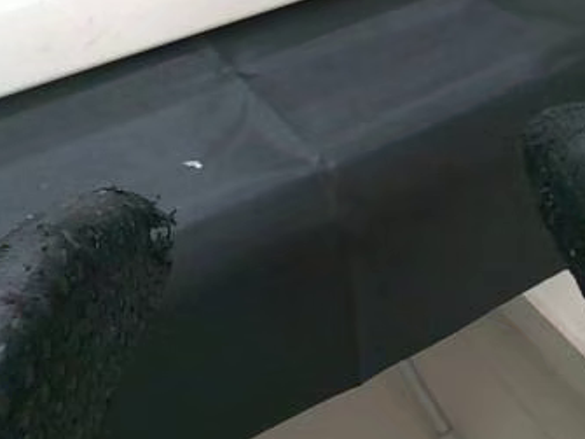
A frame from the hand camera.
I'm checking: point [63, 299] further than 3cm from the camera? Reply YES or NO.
YES
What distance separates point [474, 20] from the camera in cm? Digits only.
27.5
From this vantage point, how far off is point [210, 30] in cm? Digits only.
28.2
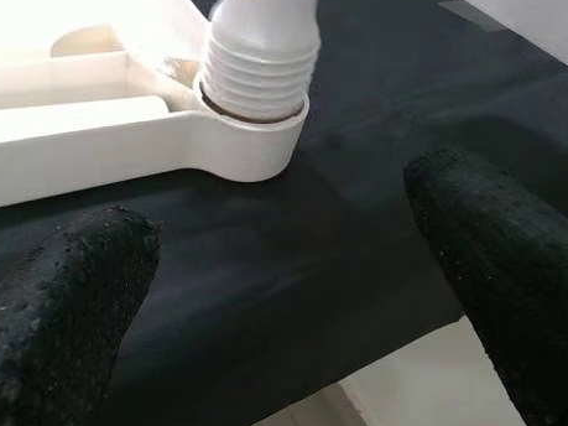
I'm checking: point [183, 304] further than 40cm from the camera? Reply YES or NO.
NO
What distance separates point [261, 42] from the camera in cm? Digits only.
19.5
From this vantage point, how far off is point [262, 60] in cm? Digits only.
19.8
